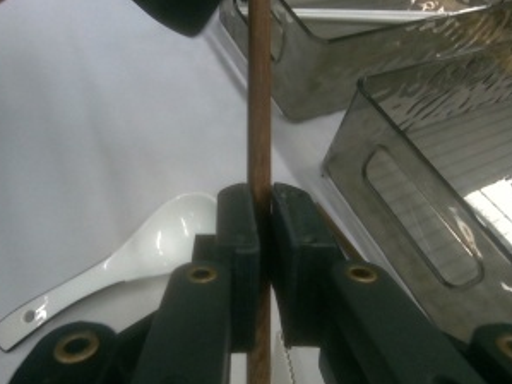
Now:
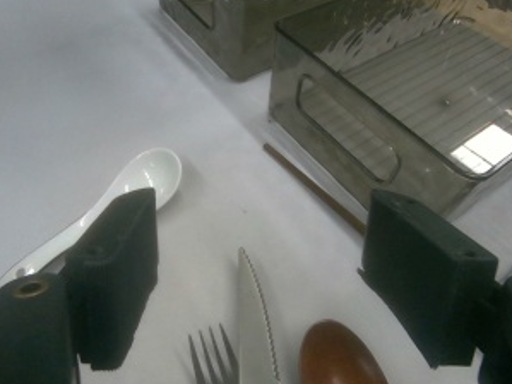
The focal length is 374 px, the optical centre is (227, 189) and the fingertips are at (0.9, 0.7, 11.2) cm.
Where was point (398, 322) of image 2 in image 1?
out of view
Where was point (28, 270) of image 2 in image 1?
[38, 313]
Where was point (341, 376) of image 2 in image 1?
out of view
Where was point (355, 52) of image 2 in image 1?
[426, 113]
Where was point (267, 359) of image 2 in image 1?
out of view
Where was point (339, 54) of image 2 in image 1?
[411, 114]
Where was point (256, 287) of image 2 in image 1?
[291, 383]
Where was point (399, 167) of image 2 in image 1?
[480, 280]
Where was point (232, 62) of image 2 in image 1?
[291, 101]
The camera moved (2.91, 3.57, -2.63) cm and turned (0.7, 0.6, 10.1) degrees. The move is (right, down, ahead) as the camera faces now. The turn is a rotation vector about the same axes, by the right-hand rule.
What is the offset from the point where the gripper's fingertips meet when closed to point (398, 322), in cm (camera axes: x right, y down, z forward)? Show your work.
Same point in image 1: out of view, so can't triangulate
Depth by eye ≈ 20.7 cm
Right of the camera = (x - centre x) · depth / focal length = (398 - 227) · 20.7 / 374 = 9.5 cm
Down from the camera = (y - centre y) · depth / focal length = (322 - 189) · 20.7 / 374 = 7.4 cm
From the fingertips = (right, down, depth) - fingertips = (9.5, 7.4, 20.7) - (0.9, 0.7, 11.2) = (8.6, 6.7, 9.5) cm
Is that point where the fingertips would close? no
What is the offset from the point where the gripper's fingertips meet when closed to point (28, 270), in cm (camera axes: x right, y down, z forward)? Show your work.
Same point in image 1: (38, 313)
Lens distortion: small
Without the rotation = (38, 313) rotated by (-0.7, -0.6, -10.1) degrees = (58, 351)
Parallax in y = 351 - 270 = 81 px
Pixels from centre = 351 - 189 = 162 px
Depth = (focal length · move down - pixels from centre · move ahead) / parallax = (374 · 3.57 - 162 · (-2.63)) / 81 = (1335.18 - (-426.06)) / 81 = 1761.24 / 81 = 21.7 cm
Right of the camera ≈ -11.7 cm
Down from the camera ≈ 4.8 cm
From the fingertips = (right, down, depth) - fingertips = (-11.7, 4.8, 21.7) - (0.9, 0.7, 11.2) = (-12.6, 4.1, 10.5) cm
Is that point where the fingertips would close? no
